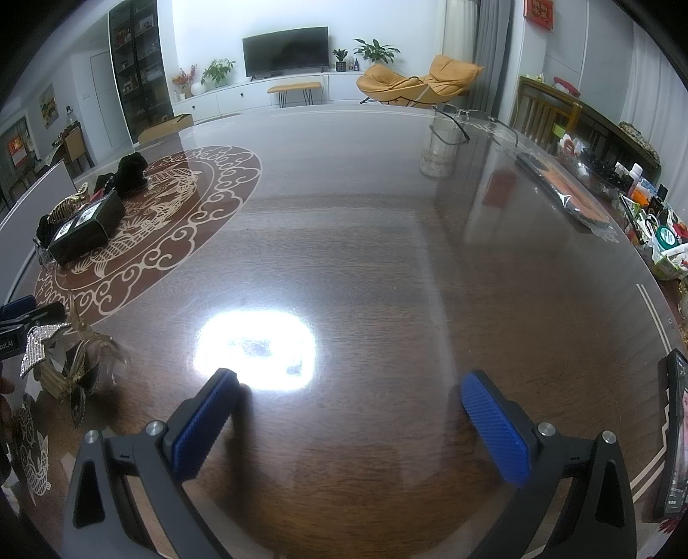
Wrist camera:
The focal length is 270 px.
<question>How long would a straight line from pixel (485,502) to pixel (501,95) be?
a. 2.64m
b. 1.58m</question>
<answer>a. 2.64m</answer>
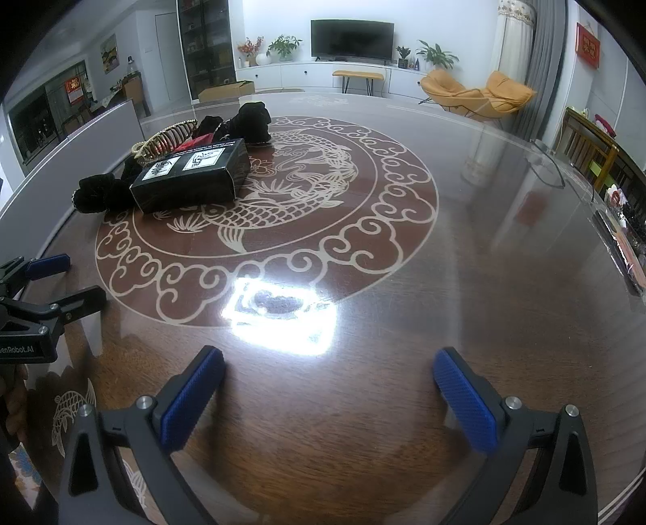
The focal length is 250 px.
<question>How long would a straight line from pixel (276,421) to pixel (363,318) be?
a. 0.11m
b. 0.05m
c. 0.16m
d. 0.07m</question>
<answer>d. 0.07m</answer>
